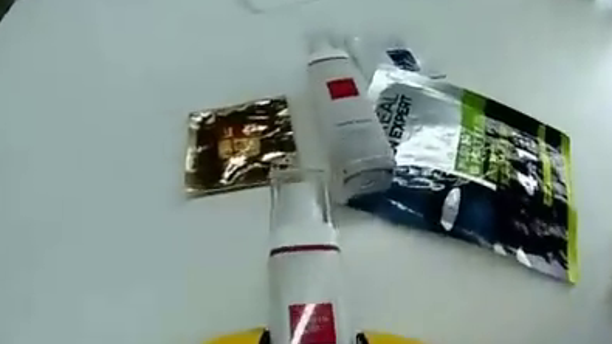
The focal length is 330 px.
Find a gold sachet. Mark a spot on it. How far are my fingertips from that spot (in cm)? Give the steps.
Where the fingertips would meet: at (299, 311), depth ≈ 12.4 cm
Gold sachet: at (244, 143), depth ≈ 19.0 cm
Ahead = object depth − fingertip depth = 19.0 − 12.4 = 6.6 cm
Right of the fingertips ≈ -3.4 cm
Down from the fingertips ≈ -7.5 cm
Straight-line distance = √(ahead² + right² + down²) = √(6.6² + (-3.4)² + (-7.5)²) = 10.6 cm
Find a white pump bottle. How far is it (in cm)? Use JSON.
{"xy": [309, 333], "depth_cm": 9.9}
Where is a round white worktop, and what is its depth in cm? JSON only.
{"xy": [81, 155], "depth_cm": 19.0}
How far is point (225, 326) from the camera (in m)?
0.136
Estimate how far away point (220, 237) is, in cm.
15.9
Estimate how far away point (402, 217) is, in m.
0.160
